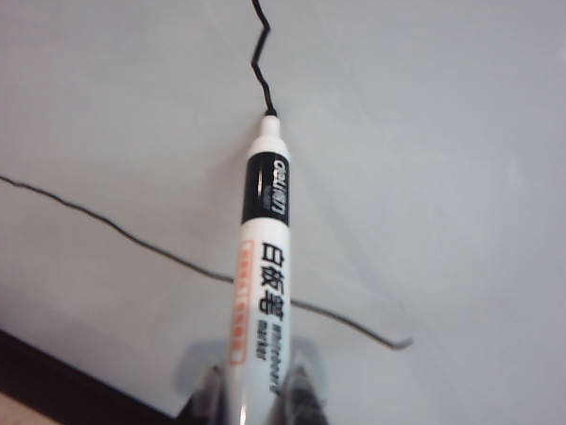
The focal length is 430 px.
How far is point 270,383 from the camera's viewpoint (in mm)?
89

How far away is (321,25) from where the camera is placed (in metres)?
0.143

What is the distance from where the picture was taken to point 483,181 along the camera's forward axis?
0.147 meters

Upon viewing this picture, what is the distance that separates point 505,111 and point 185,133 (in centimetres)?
12.4

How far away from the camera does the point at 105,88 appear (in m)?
0.191

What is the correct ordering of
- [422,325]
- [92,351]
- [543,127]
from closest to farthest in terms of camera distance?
[543,127]
[422,325]
[92,351]

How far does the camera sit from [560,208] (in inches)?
5.58

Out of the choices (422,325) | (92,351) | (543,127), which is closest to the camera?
(543,127)

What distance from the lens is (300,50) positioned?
15.0cm

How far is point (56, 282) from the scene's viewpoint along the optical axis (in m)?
0.278

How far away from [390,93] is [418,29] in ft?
0.069

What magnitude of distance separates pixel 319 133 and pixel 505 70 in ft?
0.210

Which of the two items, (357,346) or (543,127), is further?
(357,346)

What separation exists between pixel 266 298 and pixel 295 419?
3.0cm

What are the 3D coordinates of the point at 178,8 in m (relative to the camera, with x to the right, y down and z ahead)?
(-0.039, -0.076, 0.161)

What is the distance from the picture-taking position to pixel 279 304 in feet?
0.339

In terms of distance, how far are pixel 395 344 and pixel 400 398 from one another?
36mm

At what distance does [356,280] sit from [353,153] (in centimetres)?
5.9

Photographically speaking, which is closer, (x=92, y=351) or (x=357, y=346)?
(x=357, y=346)

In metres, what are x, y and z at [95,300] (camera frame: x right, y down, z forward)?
(-0.116, 0.055, 0.272)

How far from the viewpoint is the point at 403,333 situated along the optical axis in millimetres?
193

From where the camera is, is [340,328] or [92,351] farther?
[92,351]

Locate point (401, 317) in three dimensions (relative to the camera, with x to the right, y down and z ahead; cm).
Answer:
(5.2, 4.7, 18.9)
